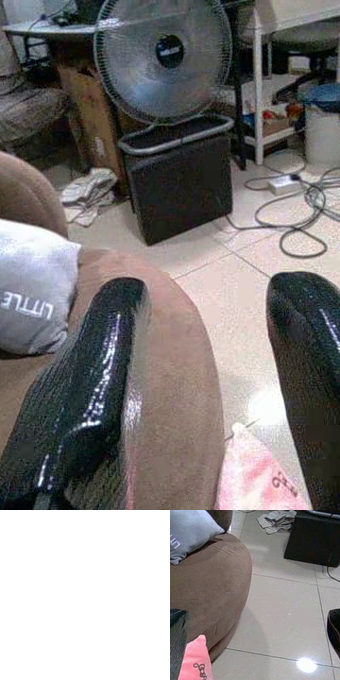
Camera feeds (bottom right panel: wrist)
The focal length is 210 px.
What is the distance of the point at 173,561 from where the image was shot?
661 millimetres

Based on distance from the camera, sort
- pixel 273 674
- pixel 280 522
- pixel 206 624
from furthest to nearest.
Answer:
pixel 280 522
pixel 273 674
pixel 206 624

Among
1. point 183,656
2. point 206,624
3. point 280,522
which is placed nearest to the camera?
point 183,656

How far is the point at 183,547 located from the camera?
2.168 ft

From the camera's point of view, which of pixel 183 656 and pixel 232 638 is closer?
pixel 183 656

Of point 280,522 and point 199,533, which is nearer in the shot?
point 199,533

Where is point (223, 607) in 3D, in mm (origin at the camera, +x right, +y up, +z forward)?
(-97, -39, 639)

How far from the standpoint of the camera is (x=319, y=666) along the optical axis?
0.931 m

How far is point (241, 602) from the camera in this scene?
73.6cm

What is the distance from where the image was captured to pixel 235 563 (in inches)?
29.72

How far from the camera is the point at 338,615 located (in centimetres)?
9.4

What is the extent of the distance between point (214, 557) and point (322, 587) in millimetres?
791

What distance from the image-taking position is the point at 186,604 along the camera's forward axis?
57.5cm

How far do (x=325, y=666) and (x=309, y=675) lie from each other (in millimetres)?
91

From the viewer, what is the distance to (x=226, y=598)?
25.62 inches

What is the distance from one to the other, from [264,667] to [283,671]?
8.4cm

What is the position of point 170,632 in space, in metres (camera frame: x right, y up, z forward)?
(-0.031, -0.014, 0.075)

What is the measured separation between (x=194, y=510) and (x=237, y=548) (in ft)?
0.701

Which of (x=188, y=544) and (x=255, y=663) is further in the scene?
(x=255, y=663)

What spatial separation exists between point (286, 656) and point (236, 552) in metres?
0.501

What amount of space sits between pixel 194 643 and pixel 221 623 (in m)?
0.130

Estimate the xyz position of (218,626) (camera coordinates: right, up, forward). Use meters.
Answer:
(-0.115, -0.096, 0.637)

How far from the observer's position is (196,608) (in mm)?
582
